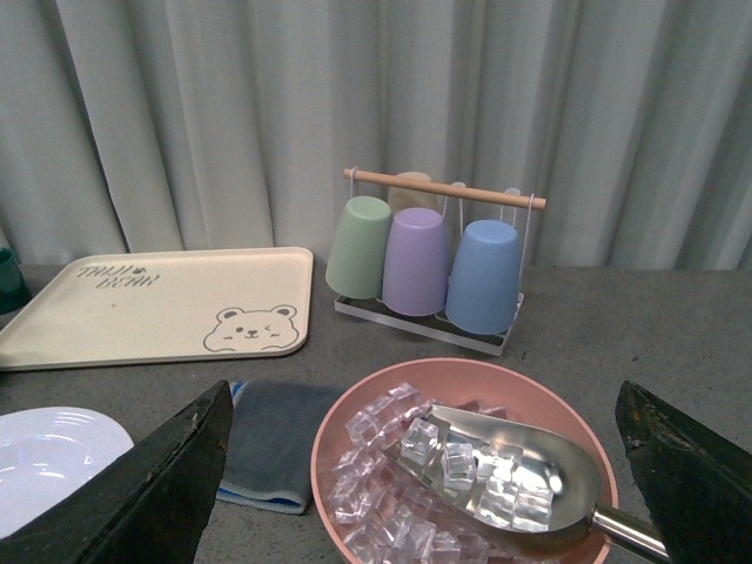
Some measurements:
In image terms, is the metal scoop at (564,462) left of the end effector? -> no
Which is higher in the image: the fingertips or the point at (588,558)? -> the fingertips
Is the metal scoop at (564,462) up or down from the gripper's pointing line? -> down
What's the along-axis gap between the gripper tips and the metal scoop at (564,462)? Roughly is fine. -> 13 cm
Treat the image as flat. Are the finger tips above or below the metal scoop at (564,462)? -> above
